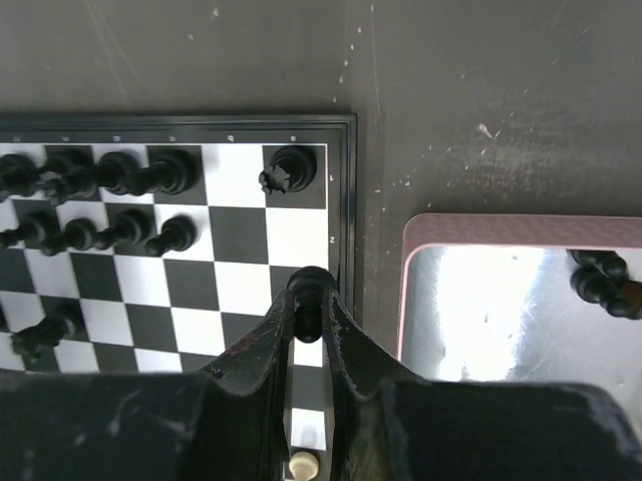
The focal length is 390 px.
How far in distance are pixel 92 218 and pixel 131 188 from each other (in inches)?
3.22

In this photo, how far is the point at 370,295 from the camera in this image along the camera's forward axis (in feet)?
0.833

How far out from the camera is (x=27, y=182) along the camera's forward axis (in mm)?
207

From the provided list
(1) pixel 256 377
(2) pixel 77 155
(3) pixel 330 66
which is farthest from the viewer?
(2) pixel 77 155

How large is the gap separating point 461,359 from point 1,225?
1.062 feet

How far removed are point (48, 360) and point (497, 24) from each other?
377 millimetres

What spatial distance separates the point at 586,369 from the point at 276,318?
8.96 inches

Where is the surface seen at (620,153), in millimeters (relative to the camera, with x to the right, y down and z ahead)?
(154, -46, 200)

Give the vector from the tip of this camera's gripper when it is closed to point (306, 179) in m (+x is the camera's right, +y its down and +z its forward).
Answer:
(-0.004, -0.054, 0.059)

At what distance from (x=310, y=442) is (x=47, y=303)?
21.6 centimetres

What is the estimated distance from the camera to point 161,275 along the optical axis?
0.255m

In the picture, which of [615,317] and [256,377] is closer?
[256,377]

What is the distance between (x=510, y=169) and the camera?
8.38 inches

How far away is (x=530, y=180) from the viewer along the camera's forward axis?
0.699 ft

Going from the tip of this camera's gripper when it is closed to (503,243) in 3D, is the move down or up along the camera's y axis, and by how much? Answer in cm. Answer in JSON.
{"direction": "up", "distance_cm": 2.1}

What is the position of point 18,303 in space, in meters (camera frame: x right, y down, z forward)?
(-0.225, 0.044, 0.289)

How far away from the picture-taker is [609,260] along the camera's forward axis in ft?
0.668

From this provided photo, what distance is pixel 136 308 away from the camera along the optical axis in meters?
0.268

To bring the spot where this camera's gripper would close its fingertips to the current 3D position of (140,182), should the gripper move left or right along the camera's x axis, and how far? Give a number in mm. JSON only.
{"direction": "left", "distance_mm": 85}

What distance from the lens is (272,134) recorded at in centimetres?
21.1

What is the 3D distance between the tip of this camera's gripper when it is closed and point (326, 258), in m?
0.081

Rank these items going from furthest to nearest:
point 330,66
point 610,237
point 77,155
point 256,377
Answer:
point 77,155 → point 330,66 → point 610,237 → point 256,377

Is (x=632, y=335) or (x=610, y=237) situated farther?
(x=632, y=335)

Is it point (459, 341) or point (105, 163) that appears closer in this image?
point (105, 163)

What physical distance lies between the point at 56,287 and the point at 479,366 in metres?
0.296

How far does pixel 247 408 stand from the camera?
0.147ft

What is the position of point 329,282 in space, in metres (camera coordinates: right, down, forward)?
(0.003, 0.015, 0.153)
